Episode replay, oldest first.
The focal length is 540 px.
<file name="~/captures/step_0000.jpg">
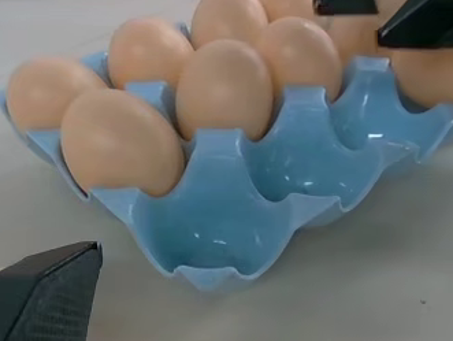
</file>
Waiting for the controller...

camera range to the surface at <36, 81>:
0.206m.
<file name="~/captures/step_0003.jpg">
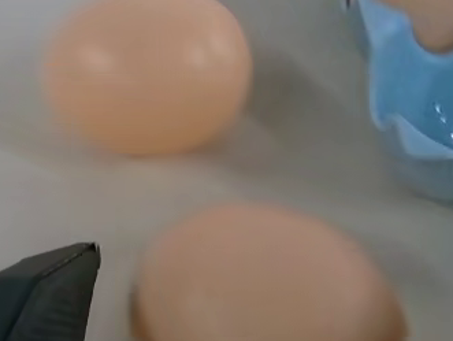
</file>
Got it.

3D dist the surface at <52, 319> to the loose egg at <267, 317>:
0.031m.
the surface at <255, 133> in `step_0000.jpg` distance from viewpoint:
0.199m.
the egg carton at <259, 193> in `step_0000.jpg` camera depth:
0.176m.
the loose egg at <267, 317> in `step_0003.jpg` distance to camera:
0.078m.
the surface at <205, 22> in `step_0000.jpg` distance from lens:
0.238m.
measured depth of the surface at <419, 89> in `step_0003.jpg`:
0.143m.
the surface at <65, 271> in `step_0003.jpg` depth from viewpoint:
0.080m.
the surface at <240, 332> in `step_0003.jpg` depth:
0.078m.
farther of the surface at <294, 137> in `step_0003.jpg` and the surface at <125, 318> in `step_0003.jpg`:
The surface at <294, 137> in `step_0003.jpg`.
